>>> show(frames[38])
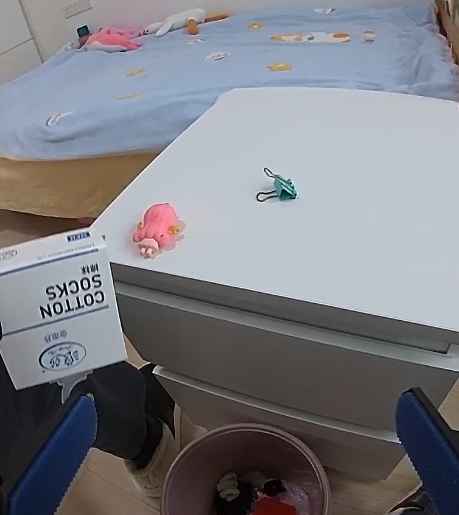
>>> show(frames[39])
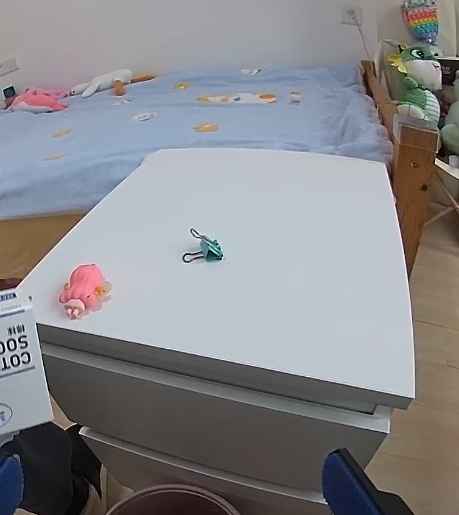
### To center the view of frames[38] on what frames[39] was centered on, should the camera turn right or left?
Right

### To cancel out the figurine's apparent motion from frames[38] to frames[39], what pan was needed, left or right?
Left

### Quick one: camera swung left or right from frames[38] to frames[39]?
Right

